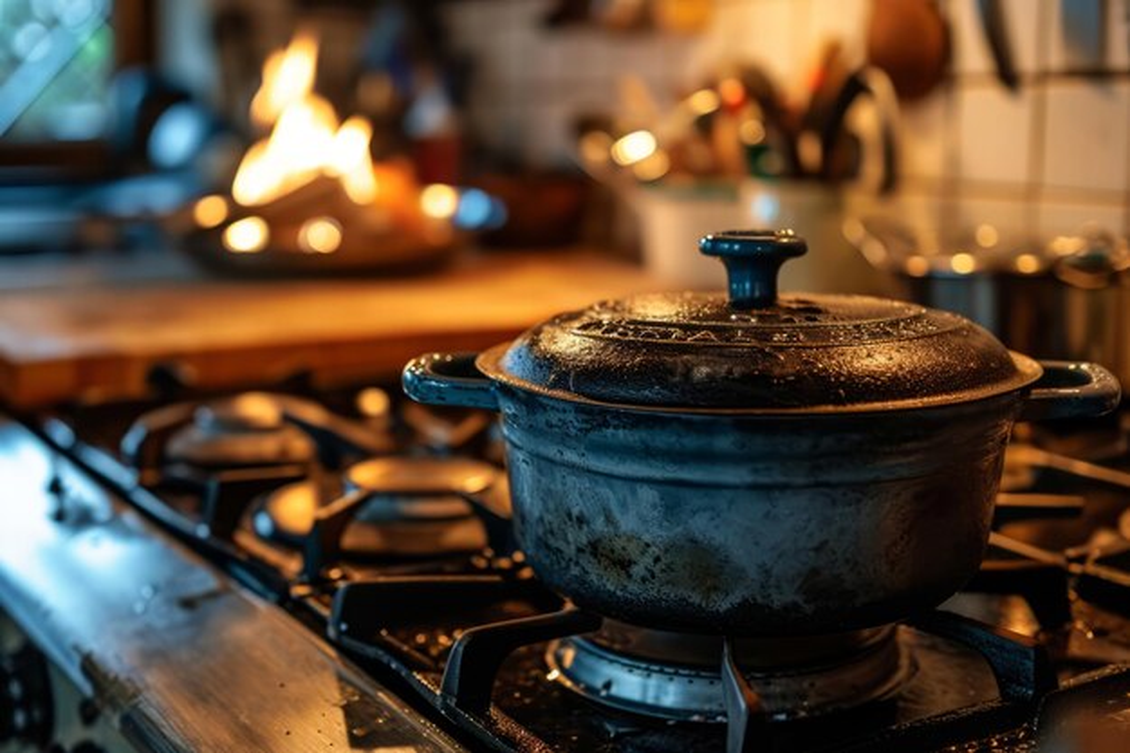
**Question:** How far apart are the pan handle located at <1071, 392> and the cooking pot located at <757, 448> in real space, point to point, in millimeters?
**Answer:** 165mm.

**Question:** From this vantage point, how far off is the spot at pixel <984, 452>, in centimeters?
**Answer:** 94.6cm.

